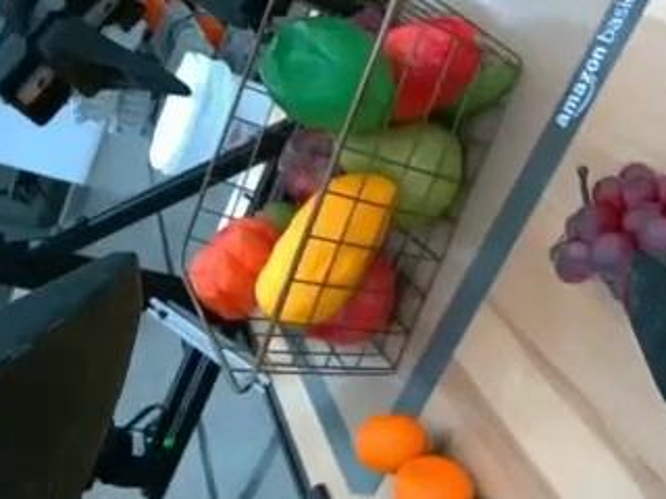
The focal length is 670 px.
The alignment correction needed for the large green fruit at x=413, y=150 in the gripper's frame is 1.9 inches right and 3.4 inches down.
